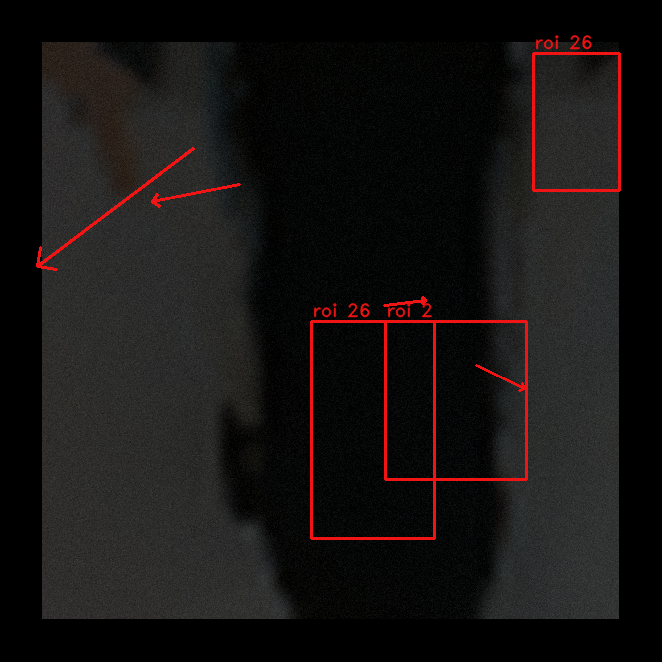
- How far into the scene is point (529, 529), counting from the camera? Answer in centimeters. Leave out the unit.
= 27.9
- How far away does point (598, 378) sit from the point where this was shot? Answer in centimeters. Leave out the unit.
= 25.8
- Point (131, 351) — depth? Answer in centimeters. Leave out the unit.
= 25.9
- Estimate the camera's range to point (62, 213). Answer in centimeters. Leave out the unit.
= 24.5
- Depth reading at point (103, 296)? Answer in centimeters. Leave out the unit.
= 25.3
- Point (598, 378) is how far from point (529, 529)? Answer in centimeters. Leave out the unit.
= 3.8
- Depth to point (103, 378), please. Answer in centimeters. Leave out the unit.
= 26.3
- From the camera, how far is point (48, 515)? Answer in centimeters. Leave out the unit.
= 28.1
